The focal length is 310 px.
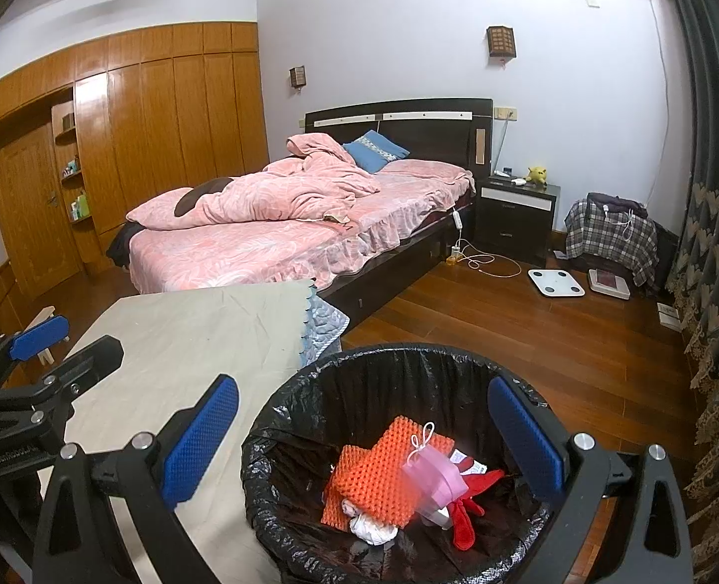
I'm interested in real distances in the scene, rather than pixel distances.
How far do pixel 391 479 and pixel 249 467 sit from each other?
0.560ft

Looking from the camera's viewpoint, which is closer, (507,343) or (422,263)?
(507,343)

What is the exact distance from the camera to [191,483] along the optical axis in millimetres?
70

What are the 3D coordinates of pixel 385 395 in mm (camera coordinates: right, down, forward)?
(36, 146, 413)

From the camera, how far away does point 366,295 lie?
1288 mm

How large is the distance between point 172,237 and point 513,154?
2135 millimetres

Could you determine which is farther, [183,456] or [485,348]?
[485,348]

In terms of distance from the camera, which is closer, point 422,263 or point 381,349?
point 381,349

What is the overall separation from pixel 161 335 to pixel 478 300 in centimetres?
132.5

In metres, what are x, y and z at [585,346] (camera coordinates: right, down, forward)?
(0.967, 0.234, 1.031)

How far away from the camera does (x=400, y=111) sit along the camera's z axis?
2.141 meters

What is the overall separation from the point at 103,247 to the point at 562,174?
405.6cm

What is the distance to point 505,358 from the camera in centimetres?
106.3

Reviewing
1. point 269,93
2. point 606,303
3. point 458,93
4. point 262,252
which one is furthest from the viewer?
point 269,93

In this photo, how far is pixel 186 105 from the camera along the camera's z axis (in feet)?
8.108

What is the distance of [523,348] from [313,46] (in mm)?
3221

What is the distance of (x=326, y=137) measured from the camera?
1719mm

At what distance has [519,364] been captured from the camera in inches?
40.37

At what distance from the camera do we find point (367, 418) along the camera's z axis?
41.3 cm

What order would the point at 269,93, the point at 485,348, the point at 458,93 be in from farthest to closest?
the point at 269,93, the point at 458,93, the point at 485,348

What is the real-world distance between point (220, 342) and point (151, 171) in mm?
3087

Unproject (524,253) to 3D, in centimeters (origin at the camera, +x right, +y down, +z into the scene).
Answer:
(101.8, -24.1, 168.7)

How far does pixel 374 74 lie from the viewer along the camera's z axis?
7.041ft
